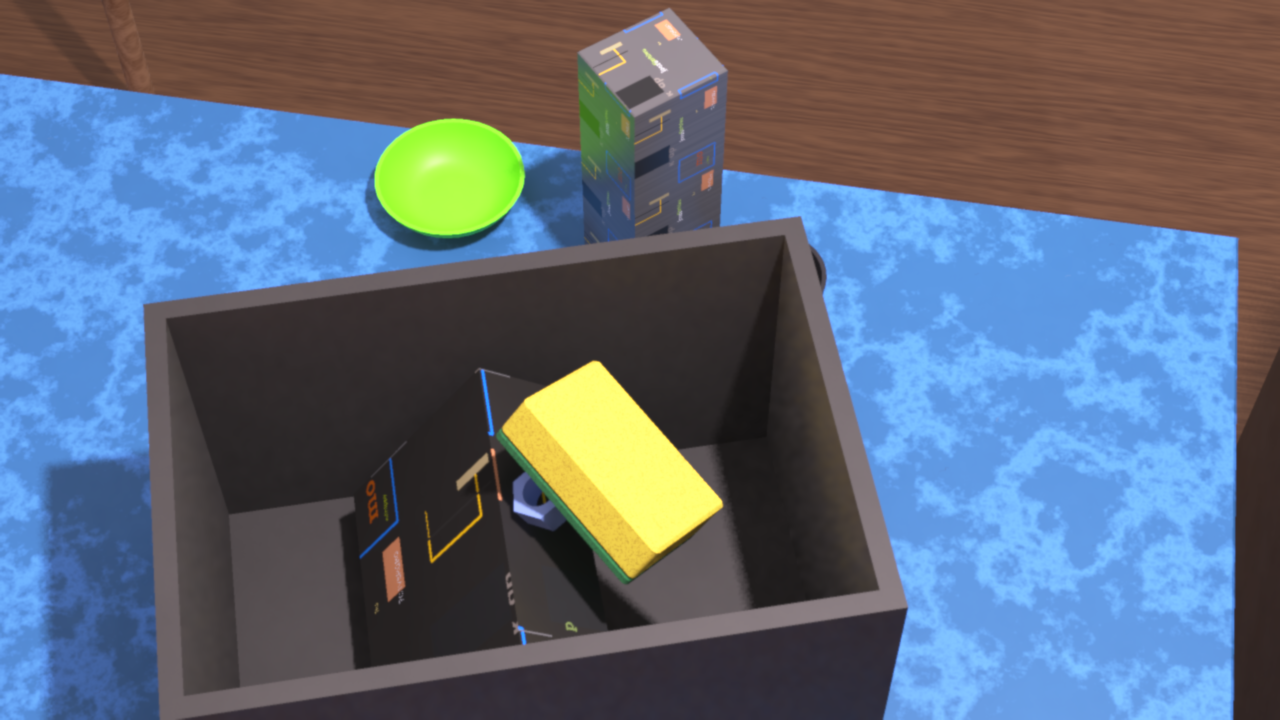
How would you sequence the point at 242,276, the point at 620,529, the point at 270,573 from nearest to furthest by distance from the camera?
the point at 620,529, the point at 270,573, the point at 242,276

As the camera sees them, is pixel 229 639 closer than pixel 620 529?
No

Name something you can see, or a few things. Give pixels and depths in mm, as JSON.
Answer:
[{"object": "box", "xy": [651, 132], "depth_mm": 1299}, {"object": "sponge", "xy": [609, 470], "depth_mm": 1120}]

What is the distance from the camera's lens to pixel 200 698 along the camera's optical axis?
3.375 ft

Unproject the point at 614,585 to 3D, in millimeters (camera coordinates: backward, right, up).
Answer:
(-1310, -16, -143)

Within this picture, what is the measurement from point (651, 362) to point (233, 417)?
257mm

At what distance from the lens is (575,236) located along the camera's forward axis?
4.837 feet

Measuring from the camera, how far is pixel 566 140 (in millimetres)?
2400

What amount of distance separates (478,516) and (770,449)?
259 mm

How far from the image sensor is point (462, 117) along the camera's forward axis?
242.0 centimetres

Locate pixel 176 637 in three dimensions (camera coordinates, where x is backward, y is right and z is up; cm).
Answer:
(-104.8, -23.5, -14.1)

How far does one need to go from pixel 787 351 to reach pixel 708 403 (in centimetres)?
10.1

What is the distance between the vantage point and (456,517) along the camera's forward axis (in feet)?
3.93

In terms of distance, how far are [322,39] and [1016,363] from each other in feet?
4.31

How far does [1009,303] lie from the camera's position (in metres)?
1.44

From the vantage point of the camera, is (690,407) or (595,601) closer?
(595,601)

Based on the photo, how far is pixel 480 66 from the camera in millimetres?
2466

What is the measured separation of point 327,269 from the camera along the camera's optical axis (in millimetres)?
1458
